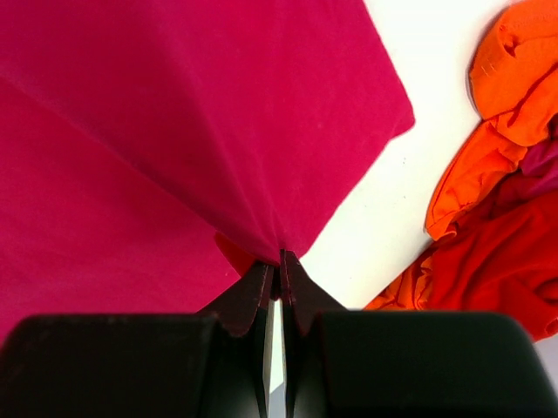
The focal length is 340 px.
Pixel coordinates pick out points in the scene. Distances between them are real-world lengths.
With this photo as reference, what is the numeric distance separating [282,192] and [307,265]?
9.7 centimetres

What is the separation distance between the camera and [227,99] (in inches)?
6.91

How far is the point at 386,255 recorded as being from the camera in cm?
37.4

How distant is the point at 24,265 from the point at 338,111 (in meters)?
0.197

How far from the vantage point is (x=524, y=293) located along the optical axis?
0.347m

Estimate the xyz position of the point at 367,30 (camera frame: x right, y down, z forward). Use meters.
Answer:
(0.051, -0.099, 0.190)

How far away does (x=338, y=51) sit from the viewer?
19.0 centimetres

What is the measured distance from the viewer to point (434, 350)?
0.102 ft

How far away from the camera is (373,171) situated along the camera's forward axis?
0.273 metres

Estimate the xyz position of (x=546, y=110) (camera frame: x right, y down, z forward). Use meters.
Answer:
(0.246, -0.089, 0.309)

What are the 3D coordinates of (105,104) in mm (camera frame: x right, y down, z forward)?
(-75, -45, 150)

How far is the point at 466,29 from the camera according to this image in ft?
0.757

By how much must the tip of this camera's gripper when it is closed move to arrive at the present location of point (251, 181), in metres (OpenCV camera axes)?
(-0.015, -0.037, 0.063)

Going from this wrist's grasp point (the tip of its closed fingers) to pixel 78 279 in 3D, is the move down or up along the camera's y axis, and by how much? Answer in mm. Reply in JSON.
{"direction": "down", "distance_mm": 22}

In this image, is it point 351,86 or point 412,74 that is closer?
point 351,86

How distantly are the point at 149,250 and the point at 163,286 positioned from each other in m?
0.037

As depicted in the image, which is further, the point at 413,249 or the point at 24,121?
the point at 413,249

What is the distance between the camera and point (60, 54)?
5.18 inches

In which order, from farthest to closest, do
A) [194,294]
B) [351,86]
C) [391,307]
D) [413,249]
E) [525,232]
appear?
[391,307] → [413,249] → [525,232] → [194,294] → [351,86]

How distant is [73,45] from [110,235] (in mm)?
102

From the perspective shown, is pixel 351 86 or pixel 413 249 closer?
pixel 351 86

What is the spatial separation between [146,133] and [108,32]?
4.6 cm

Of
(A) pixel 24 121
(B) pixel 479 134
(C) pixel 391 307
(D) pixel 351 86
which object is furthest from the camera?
(C) pixel 391 307

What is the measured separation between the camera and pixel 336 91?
0.206 metres

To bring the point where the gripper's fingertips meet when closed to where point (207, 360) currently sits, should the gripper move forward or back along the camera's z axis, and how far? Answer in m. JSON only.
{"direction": "back", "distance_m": 0.115}

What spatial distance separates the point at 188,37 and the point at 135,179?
76 millimetres

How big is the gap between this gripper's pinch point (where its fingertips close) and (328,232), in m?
0.148
